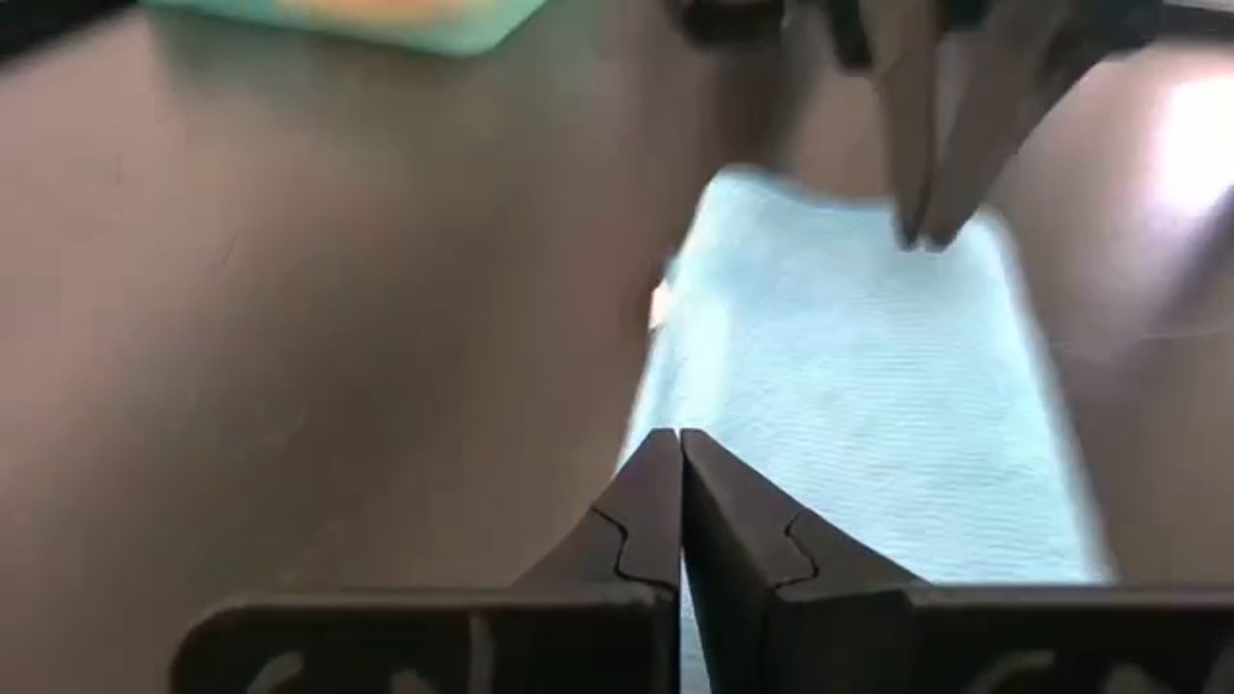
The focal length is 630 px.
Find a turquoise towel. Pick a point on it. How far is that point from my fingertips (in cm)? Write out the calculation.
Where the fingertips would meet: at (680, 461), depth ≈ 11.0 cm
Turquoise towel: at (845, 353), depth ≈ 18.4 cm
Forward = object depth - fingertip depth = 18.4 - 11.0 = 7.4 cm
Right of the fingertips ≈ 5.6 cm
Down from the fingertips ≈ -1.9 cm
Distance = √(forward² + right² + down²) = √(7.4² + 5.6² + (-1.9)²) = 9.5 cm
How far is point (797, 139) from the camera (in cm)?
28.3
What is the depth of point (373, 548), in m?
0.148
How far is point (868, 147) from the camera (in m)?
0.281
